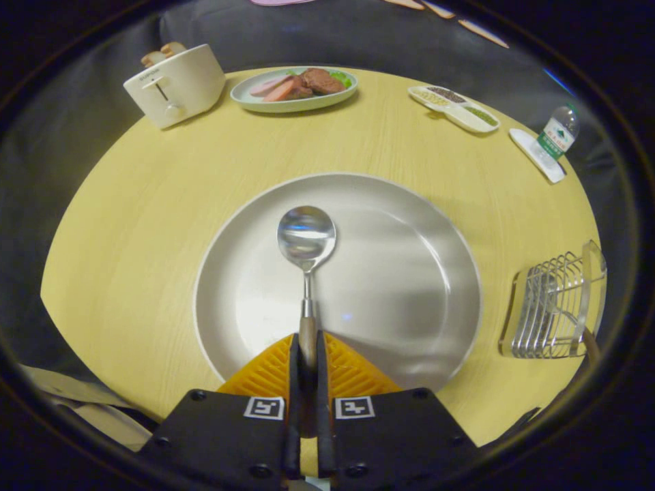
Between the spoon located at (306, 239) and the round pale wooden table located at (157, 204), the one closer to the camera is the spoon.
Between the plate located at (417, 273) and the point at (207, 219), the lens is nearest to the plate located at (417, 273).
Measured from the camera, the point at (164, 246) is 18.2 cm away.
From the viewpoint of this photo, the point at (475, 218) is 19.3 cm away.
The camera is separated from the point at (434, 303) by 15.1 cm.
